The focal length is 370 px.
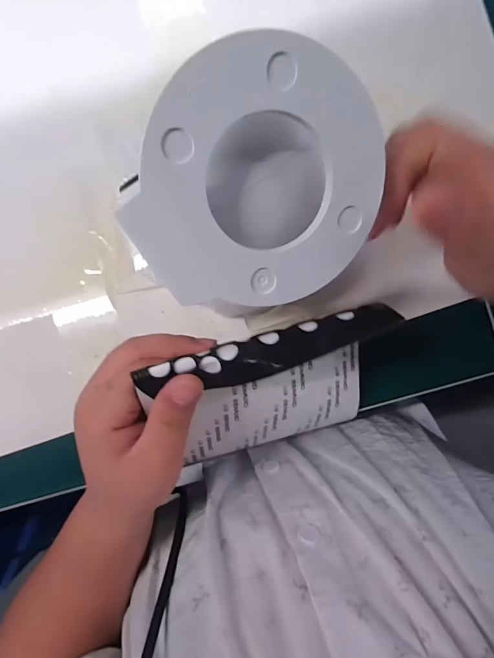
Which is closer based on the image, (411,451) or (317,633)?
(317,633)

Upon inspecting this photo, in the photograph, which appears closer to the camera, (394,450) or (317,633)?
(317,633)

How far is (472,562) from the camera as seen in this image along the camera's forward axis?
18.2cm

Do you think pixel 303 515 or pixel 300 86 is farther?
pixel 303 515

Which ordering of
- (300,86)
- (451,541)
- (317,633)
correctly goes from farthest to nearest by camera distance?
(451,541)
(317,633)
(300,86)

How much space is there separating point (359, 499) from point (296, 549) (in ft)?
0.170

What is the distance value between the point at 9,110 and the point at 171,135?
0.867ft

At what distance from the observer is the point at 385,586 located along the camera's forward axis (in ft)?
0.619

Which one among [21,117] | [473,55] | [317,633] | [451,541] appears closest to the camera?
[317,633]

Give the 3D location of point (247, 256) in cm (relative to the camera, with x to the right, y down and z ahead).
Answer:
(0.0, -2.9, 14.7)

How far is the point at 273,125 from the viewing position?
0.470 ft

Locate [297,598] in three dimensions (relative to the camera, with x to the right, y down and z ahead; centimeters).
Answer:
(2.5, 13.3, 18.3)

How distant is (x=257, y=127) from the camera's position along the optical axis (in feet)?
0.463

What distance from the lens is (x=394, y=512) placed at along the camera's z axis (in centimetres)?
21.5

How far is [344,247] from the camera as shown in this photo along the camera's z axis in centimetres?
15.5

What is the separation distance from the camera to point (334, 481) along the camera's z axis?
25.0 centimetres

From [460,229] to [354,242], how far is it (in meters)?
0.039

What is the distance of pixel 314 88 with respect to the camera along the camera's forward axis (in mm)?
129

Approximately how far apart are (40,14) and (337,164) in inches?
12.12

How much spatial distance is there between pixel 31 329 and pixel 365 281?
0.268m

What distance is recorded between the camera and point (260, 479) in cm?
27.6

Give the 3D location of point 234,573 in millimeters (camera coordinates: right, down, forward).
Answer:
(-7, 135, 204)
